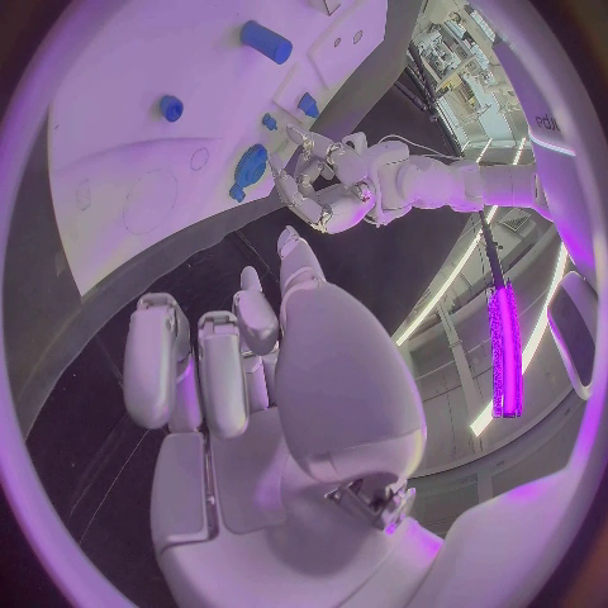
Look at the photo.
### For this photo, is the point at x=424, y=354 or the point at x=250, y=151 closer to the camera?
The point at x=250, y=151

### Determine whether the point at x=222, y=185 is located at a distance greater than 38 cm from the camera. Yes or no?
No

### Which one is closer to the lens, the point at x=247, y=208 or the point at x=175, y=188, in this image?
The point at x=175, y=188

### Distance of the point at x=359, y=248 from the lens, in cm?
About 95.1 cm

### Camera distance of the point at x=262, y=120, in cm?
About 17.5 cm

